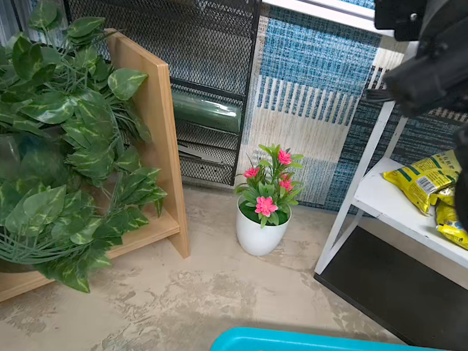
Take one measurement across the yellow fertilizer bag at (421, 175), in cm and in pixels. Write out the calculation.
Physical span ≈ 8.7 cm
Edges: (405, 193), (441, 153)
Span in pixels = sqrt((441 - 405)^2 + (193 - 153)^2) = 54 px
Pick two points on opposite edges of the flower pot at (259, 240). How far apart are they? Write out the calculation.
Physical span ≈ 8.6 cm
Edges: (236, 223), (283, 236)
Span in pixels = sqrt((283 - 236)^2 + (236 - 223)^2) = 49 px
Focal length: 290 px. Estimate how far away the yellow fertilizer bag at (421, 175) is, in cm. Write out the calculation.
Depth = focal length * physical span / span in pixels = 290 * 8.7 / 54 = 46.7 cm
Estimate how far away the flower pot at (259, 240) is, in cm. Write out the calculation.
Depth = focal length * physical span / span in pixels = 290 * 8.6 / 49 = 50.9 cm
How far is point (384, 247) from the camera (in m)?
0.631
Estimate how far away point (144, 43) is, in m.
0.545
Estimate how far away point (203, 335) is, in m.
0.406
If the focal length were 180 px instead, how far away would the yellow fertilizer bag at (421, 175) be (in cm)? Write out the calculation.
Depth = focal length * physical span / span in pixels = 180 * 8.7 / 54 = 29.0 cm
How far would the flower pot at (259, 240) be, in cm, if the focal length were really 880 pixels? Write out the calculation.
Depth = focal length * physical span / span in pixels = 880 * 8.6 / 49 = 154.4 cm
